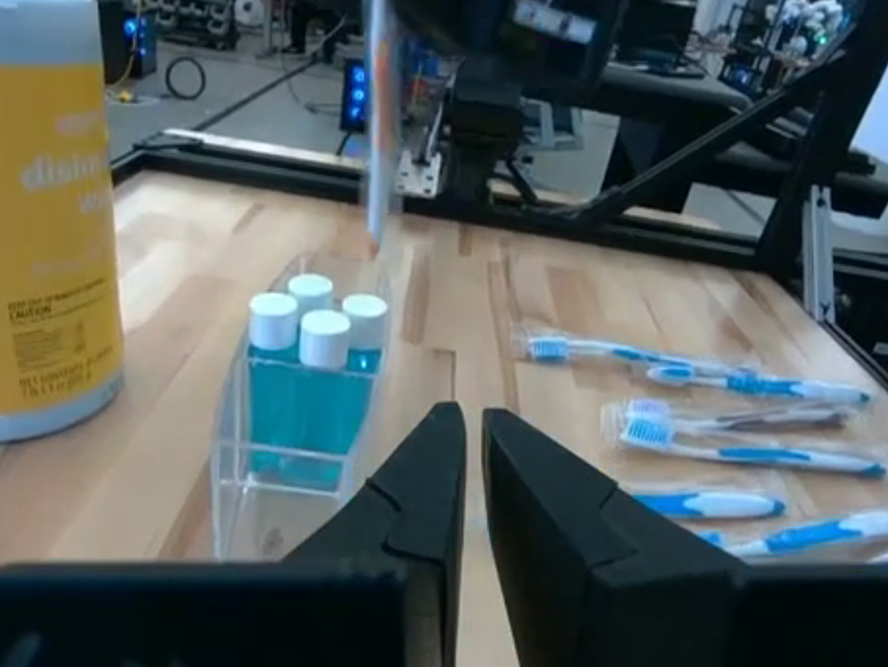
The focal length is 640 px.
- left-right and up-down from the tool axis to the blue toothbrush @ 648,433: right by 5.4 inches and down by 5.9 inches
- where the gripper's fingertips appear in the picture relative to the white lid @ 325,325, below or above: below
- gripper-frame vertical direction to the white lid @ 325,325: down
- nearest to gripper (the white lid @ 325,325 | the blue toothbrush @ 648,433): the white lid
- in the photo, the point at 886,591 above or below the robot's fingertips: below
